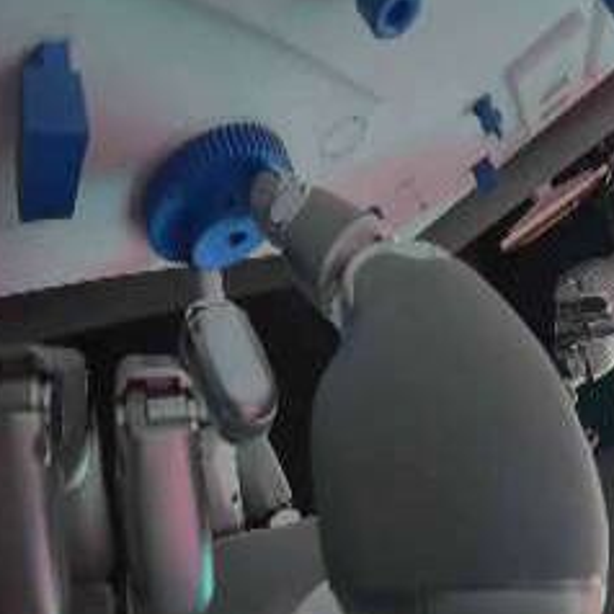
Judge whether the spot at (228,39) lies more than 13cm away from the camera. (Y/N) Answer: N
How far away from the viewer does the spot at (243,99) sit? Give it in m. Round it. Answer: Maybe 0.10m.
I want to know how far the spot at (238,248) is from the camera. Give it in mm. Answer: Roughly 129mm.
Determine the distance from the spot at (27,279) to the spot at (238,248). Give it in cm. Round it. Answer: About 9cm apart.
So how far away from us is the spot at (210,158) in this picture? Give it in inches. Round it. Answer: 4in from the camera.
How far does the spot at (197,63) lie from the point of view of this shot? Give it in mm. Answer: The camera is 81mm from the spot at (197,63).
